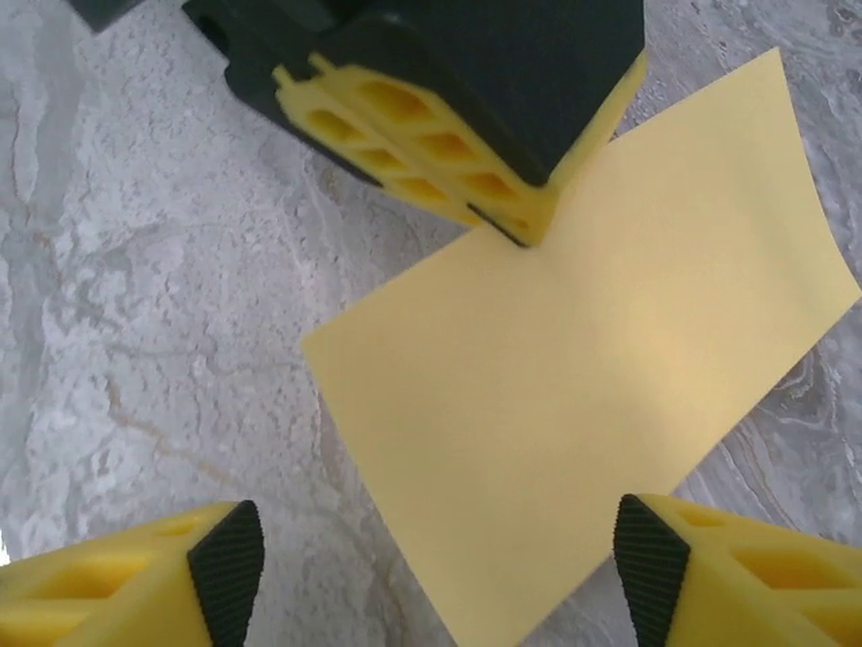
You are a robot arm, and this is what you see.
<question>sideways and vertical correction to aim the gripper at the yellow paper @ (513, 387)? I need it in cm.</question>
<answer>1.8cm right, then 0.5cm up</answer>
<question>How far ahead of the fingertips is the yellow paper @ (513, 387), measured along the gripper's pointing direction?
A: 6.6cm
B: 3.7cm</question>
<answer>B</answer>
